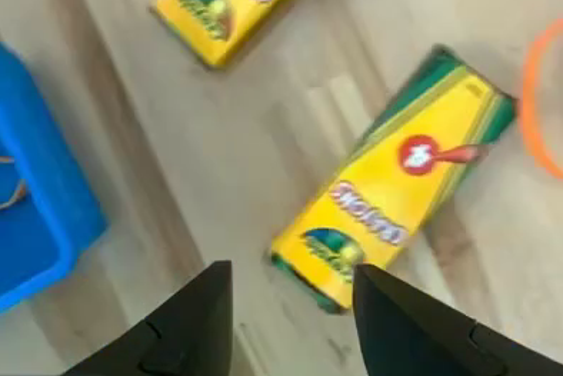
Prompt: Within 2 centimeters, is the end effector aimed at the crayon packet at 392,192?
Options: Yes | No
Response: No

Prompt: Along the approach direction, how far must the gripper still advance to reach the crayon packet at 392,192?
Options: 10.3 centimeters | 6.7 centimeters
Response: 6.7 centimeters

